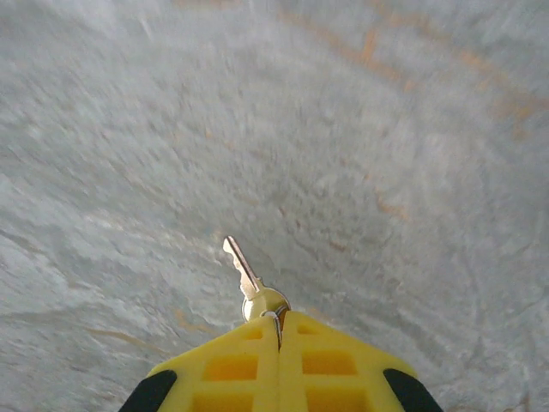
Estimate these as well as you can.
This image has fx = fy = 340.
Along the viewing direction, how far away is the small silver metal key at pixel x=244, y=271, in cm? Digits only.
12.3
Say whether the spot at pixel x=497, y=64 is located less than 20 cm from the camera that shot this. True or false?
true
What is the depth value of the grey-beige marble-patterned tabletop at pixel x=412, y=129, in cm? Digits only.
10.7
